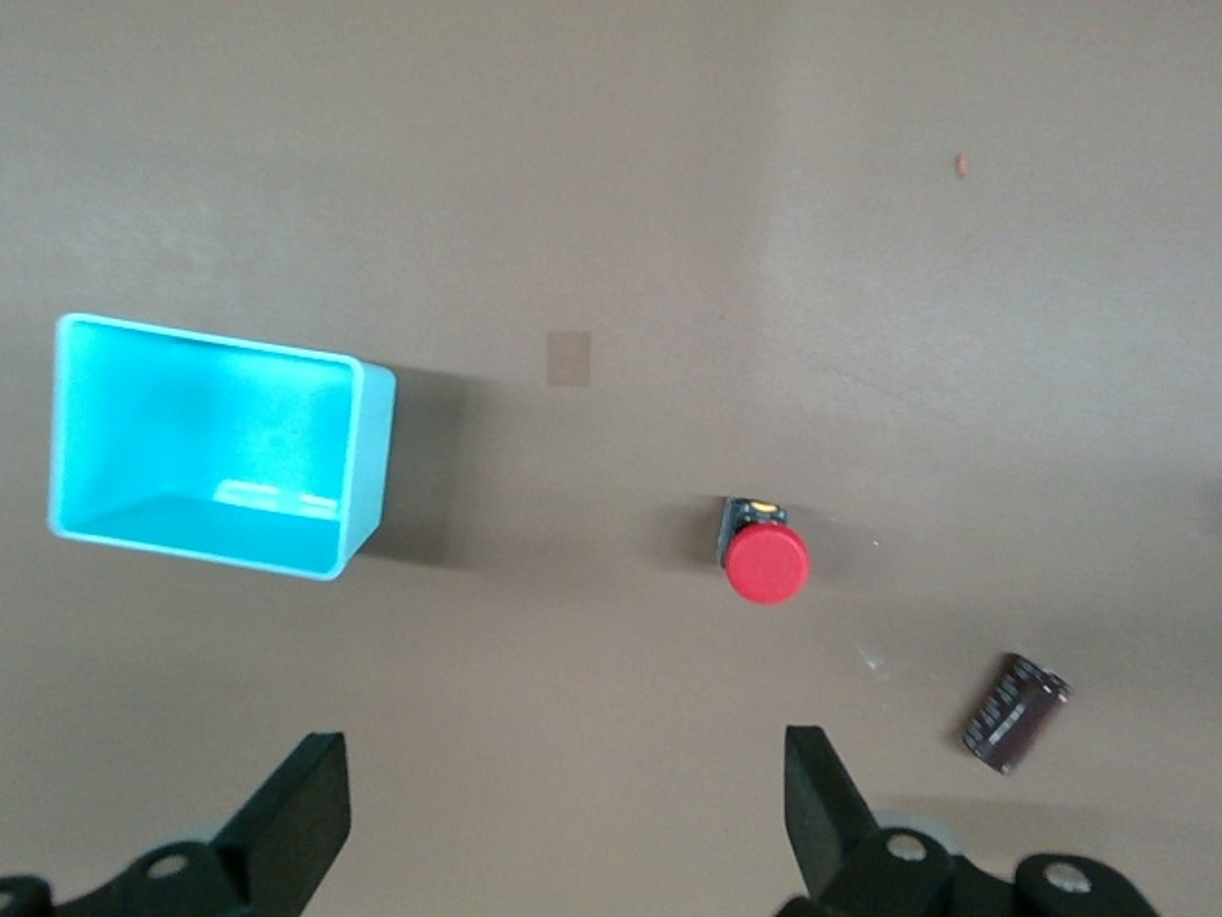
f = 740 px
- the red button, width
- Somewhere near 3.8 centimeters.
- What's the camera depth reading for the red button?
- Looks like 34.1 centimeters.
